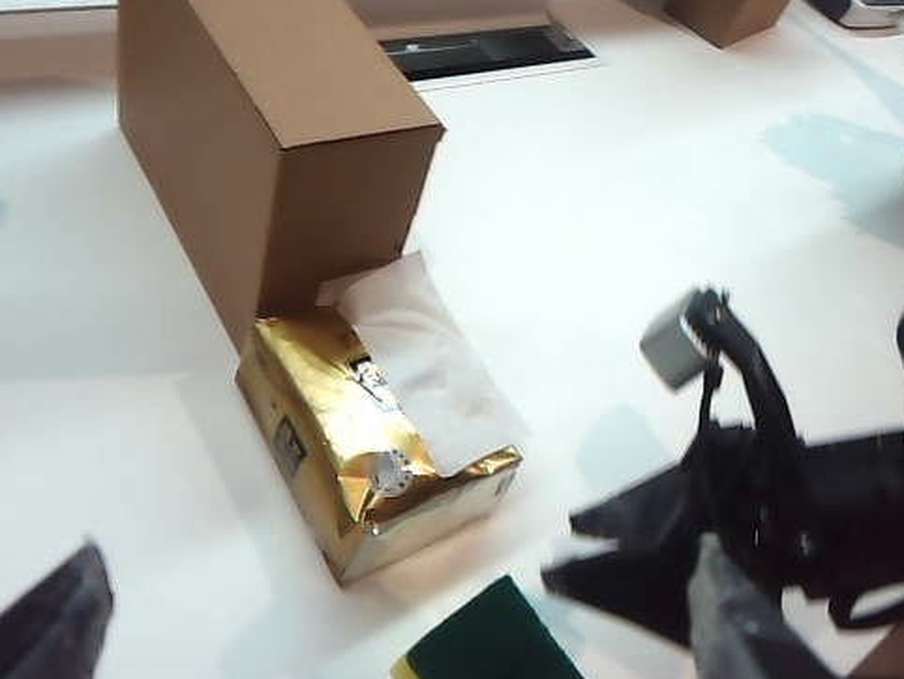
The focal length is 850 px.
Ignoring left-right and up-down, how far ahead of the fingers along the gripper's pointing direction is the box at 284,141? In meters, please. 0.300 meters.
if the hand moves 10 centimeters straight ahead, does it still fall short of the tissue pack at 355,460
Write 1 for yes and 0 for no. 1
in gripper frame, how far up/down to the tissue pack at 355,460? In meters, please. The gripper should go 0.219 meters down.
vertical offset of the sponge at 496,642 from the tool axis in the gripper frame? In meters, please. The gripper should go 0.285 meters down.
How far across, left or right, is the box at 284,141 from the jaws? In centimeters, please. 8.5 centimeters to the left.
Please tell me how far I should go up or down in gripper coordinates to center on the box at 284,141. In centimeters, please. It's 7.3 centimeters down in the gripper's frame.
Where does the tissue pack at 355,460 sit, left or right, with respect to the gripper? I'm going with left.
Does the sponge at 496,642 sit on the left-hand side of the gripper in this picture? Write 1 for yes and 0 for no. 0
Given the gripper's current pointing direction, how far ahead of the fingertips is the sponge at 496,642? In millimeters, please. The sponge at 496,642: 197 millimeters.
